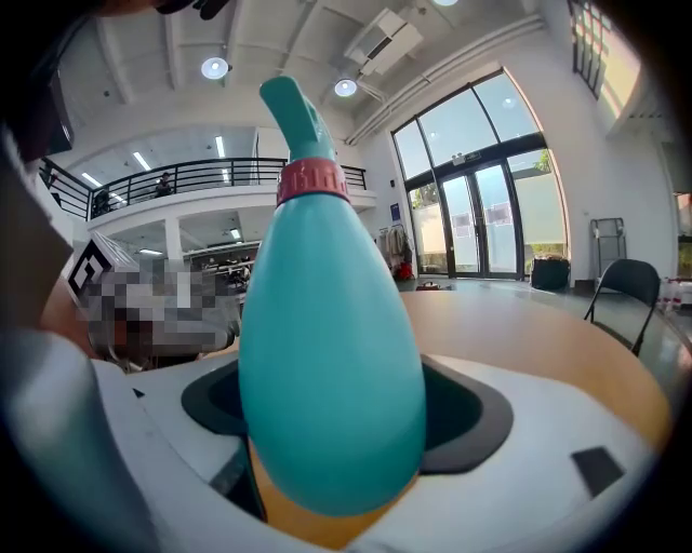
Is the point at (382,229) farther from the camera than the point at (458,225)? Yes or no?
yes
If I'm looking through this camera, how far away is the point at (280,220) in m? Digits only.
0.09
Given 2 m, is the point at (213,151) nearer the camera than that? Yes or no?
no
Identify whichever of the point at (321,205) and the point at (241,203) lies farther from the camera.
point at (241,203)
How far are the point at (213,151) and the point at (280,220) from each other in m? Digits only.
6.85
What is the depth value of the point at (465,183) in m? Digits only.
2.60
